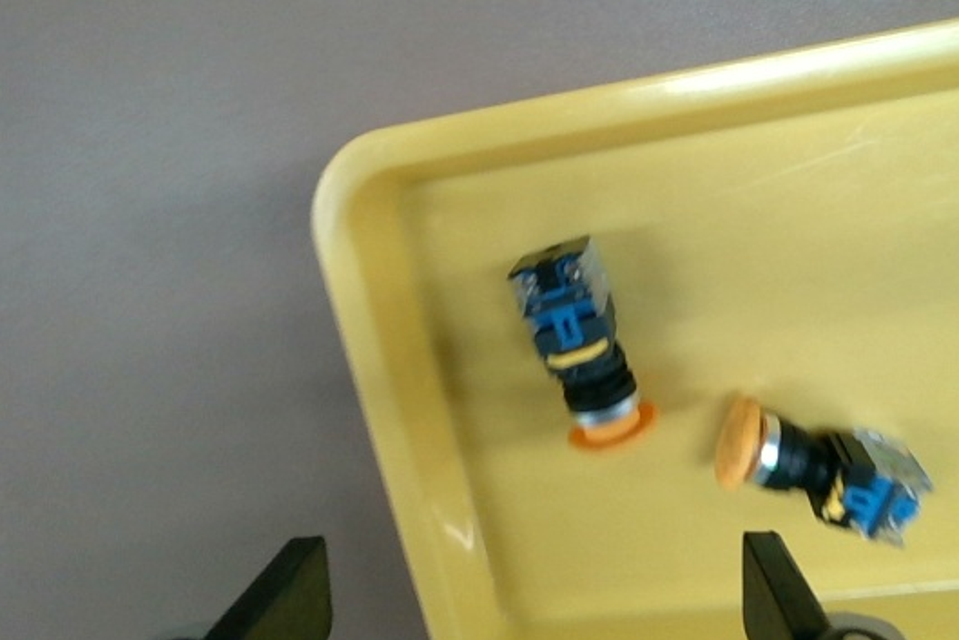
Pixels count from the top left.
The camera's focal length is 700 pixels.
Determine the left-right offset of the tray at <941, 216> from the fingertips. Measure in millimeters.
151 to the right
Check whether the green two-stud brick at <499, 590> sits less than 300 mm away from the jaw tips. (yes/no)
Not in view.
